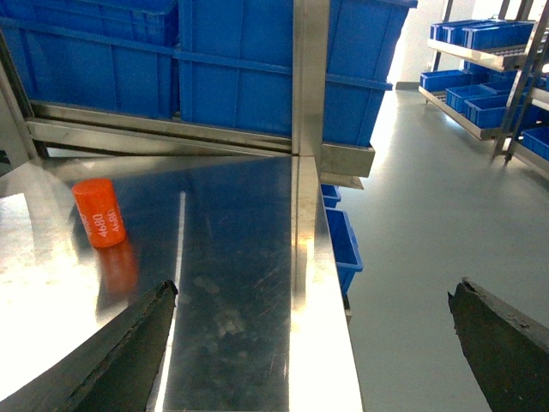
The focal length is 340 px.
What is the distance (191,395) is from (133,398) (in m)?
0.24

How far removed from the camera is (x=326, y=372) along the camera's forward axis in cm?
30.9

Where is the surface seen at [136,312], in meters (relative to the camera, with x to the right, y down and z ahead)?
(-0.036, 0.025, 0.087)

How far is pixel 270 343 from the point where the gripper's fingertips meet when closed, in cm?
25.7

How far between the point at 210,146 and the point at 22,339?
526 mm

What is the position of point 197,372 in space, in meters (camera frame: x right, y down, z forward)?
(-0.073, 0.142, 0.307)

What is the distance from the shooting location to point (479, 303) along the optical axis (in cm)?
8.6

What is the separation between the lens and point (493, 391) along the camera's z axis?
82 mm

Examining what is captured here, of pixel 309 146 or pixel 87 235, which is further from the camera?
pixel 309 146

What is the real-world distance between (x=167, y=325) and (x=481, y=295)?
8.4cm

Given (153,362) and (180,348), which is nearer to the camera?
(153,362)

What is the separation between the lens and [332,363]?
12.47 inches

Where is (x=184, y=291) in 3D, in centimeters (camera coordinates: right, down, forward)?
(-10.9, 9.0, 39.7)

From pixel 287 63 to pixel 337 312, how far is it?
1.838 feet

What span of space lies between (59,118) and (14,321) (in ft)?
1.88

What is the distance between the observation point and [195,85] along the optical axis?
76.7 cm

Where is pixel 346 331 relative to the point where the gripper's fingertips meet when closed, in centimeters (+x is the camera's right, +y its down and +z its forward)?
(5.8, 9.7, 24.8)

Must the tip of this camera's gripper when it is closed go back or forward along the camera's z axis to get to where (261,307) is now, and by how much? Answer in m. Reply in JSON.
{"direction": "forward", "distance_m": 0.275}

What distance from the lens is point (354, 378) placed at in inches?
11.94

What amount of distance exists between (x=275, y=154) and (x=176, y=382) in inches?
22.07

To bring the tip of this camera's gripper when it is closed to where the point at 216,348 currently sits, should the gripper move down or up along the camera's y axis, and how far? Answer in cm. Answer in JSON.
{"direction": "down", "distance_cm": 10.6}

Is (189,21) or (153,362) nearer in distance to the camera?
(153,362)

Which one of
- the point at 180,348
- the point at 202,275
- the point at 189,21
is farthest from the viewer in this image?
the point at 189,21

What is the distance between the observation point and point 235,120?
31.78 inches

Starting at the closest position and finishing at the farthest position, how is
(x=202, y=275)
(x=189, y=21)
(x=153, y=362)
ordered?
1. (x=153, y=362)
2. (x=202, y=275)
3. (x=189, y=21)

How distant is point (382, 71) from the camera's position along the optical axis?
73.7 centimetres

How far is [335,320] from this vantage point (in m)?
0.36
